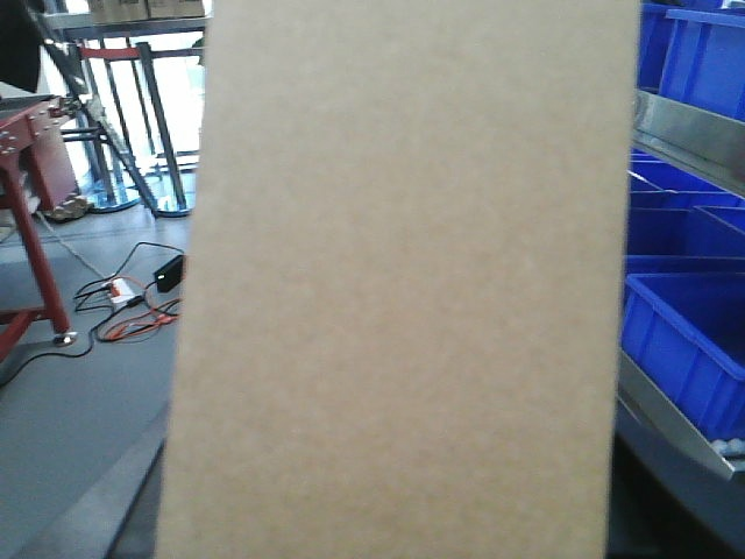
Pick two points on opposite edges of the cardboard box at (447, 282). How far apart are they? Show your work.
Real size ≈ 5.2 cm
Endpoints: (189, 266), (619, 293)
Apparent size = √((619 − 189)² + (293 − 266)²) = 431 px
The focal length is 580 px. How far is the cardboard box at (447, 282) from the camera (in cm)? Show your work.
Distance = focal length × real size ÷ apparent size = 580 × 5.2 ÷ 431 = 7.0 cm
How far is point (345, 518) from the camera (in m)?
0.069
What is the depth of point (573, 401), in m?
0.070
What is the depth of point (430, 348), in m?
0.065
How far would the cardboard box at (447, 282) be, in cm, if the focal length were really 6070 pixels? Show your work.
Distance = focal length × real size ÷ apparent size = 6070 × 5.2 ÷ 431 = 73.2 cm
